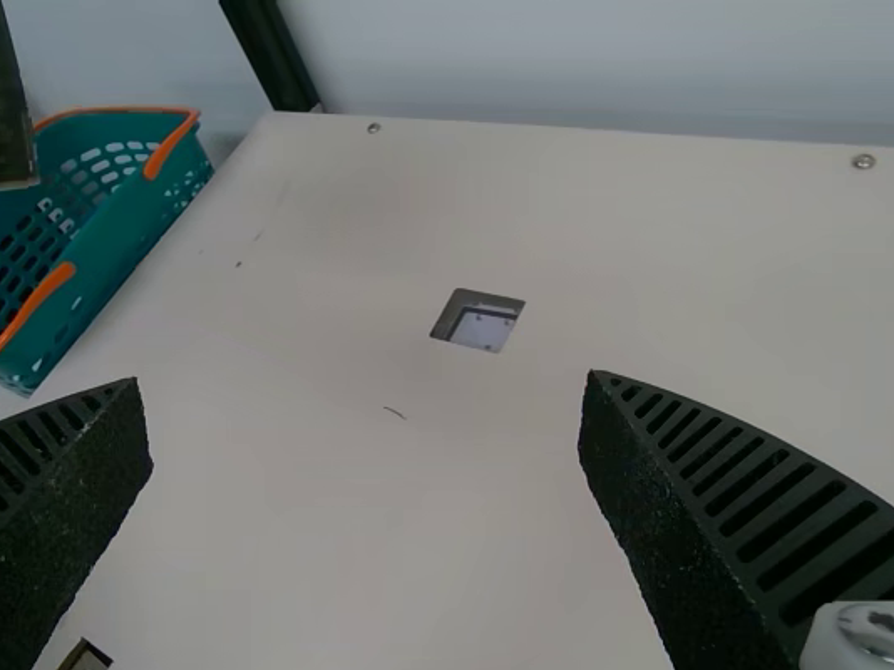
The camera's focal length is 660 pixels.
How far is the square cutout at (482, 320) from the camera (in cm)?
53.9
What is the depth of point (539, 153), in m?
0.592
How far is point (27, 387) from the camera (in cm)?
67.7
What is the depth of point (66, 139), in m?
0.849
